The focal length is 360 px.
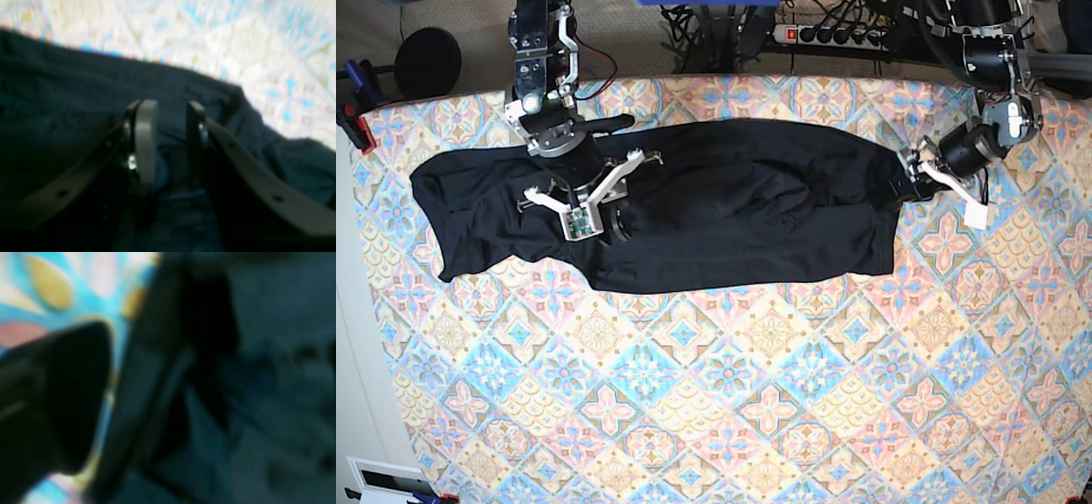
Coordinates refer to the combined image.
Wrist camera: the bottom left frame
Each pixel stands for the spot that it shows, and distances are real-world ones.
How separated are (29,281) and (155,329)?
0.133 ft

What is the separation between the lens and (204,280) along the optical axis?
0.431 ft

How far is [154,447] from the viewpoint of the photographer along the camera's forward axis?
0.124 metres

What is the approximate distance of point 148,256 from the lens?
0.135m

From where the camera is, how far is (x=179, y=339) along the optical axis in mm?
127

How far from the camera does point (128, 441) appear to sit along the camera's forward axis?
4.94 inches

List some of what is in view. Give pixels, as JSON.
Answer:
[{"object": "t-shirt", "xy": [295, 291]}]

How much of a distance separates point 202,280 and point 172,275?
0.013 meters

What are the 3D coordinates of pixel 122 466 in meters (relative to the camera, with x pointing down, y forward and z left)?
(0.030, 0.130, 0.015)

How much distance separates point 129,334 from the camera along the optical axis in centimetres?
12.9

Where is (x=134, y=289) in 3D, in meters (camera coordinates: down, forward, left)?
(-0.032, 0.133, 0.011)

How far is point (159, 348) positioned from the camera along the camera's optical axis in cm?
12.6

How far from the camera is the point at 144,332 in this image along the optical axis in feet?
0.422
